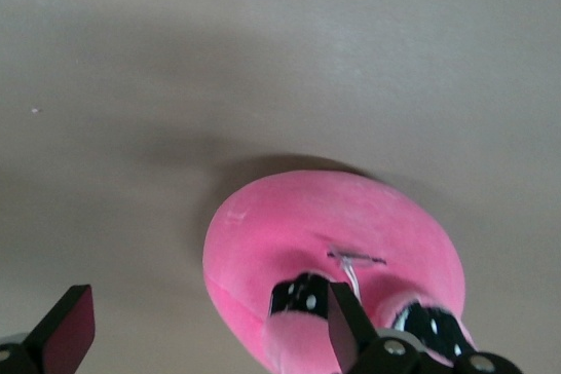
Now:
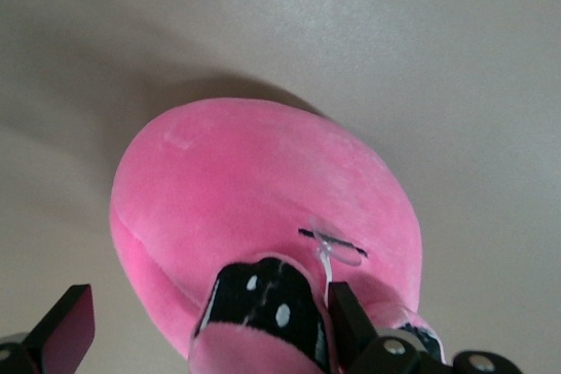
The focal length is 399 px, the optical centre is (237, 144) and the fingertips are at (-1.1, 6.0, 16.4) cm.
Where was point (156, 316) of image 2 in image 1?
[247, 342]
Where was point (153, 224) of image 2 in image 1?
[230, 274]
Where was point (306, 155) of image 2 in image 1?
[324, 201]
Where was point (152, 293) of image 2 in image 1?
[241, 325]
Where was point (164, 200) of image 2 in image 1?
[234, 256]
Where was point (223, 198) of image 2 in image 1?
[271, 244]
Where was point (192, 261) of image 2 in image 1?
[260, 292]
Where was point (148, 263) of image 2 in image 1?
[234, 304]
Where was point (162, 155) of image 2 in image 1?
[228, 227]
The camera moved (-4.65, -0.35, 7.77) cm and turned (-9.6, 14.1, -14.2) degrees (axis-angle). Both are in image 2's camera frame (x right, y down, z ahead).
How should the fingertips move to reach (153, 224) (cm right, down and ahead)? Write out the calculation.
Match in image 1: (230, 274)
Lens distortion: small
Without the rotation = (230, 274) rotated by (9.6, -14.1, 14.2) degrees = (108, 190)
Parallax in x = 108 - 153 = -45 px
Pixels from centre = 108 - 237 = -129 px
Depth = (focal length * move right - pixels from centre * move ahead) / parallax = (399 * (-4.65) - (-129) * 7.77) / (-45) = (-1855.35 - (-1002.33)) / (-45) = -853.02 / (-45) = 19.0 cm
Right of the camera = (x - centre x) * depth / focal length = (153 - 237) * 19.0 / 399 = -4.0 cm
Down from the camera = (y - centre y) * depth / focal length = (224 - 144) * 19.0 / 399 = 3.8 cm
From the fingertips = (right, down, depth) - fingertips = (-4.0, 3.8, 19.0) - (-1.1, 6.0, 16.4) = (-2.9, -2.2, 2.6) cm
Would the fingertips close on that exact spot? no
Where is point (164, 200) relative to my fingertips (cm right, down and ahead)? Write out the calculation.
Match in image 1: (234, 256)
Lens distortion: small
Without the rotation = (234, 256) rotated by (9.6, -14.1, 14.2) degrees = (116, 173)
Parallax in x = 116 - 164 = -48 px
Pixels from centre = 116 - 237 = -121 px
Depth = (focal length * move right - pixels from centre * move ahead) / parallax = (399 * (-4.65) - (-121) * 7.77) / (-48) = (-1855.35 - (-940.17)) / (-48) = -915.18 / (-48) = 19.1 cm
Right of the camera = (x - centre x) * depth / focal length = (164 - 237) * 19.1 / 399 = -3.5 cm
Down from the camera = (y - centre y) * depth / focal length = (200 - 144) * 19.1 / 399 = 2.7 cm
From the fingertips = (right, down, depth) - fingertips = (-3.5, 2.7, 19.1) - (-1.1, 6.0, 16.4) = (-2.4, -3.3, 2.7) cm
Would the fingertips close on that exact spot? no
